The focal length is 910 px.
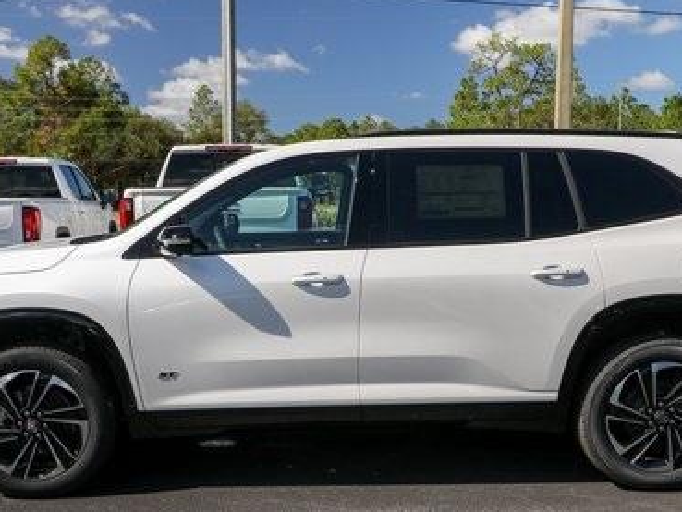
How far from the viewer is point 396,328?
4.48 m

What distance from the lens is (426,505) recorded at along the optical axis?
14.7ft

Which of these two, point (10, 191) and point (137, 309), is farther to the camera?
point (10, 191)

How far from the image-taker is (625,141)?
4859 mm

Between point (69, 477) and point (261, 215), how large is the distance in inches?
64.6

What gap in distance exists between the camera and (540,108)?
66359mm

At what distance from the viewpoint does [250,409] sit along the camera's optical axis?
4494 mm

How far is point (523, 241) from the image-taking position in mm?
4576

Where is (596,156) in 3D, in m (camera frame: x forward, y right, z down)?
(4.75, 1.32, -0.51)

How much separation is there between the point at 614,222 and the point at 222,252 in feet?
6.51

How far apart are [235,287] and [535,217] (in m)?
1.55

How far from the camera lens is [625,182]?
186 inches

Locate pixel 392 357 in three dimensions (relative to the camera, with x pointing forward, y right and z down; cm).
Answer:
(449, 26, 51)

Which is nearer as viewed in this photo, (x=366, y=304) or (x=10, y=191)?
(x=366, y=304)

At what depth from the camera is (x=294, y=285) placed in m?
4.43

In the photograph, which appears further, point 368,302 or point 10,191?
point 10,191

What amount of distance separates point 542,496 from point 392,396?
3.08 feet

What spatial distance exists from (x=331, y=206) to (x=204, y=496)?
1.63 metres

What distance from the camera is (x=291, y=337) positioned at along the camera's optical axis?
4466mm

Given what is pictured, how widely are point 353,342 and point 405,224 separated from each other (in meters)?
0.65

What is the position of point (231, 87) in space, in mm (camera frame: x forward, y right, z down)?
(20710, -2449, -3757)
